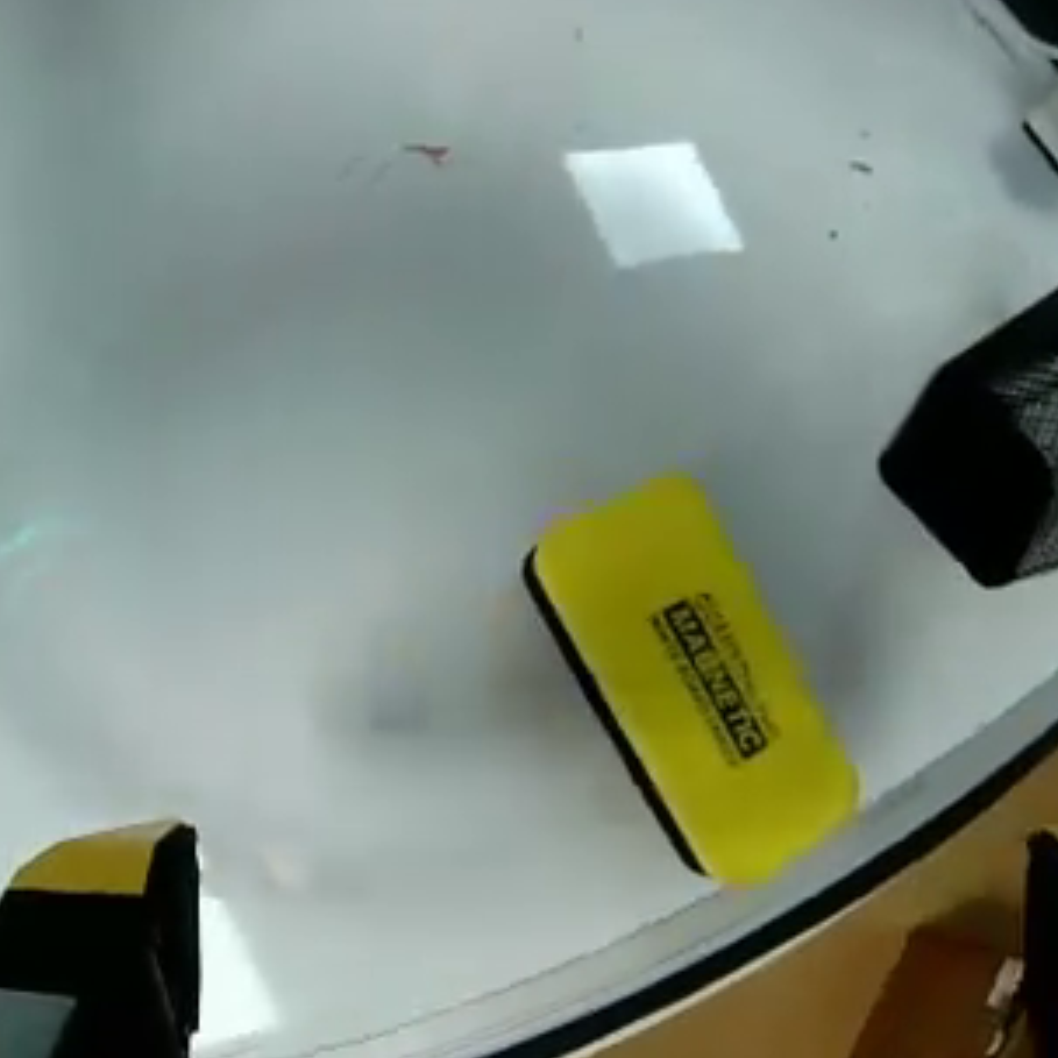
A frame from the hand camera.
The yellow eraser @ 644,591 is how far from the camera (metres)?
0.191 m
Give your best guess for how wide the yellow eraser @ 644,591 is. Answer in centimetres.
5.4 cm
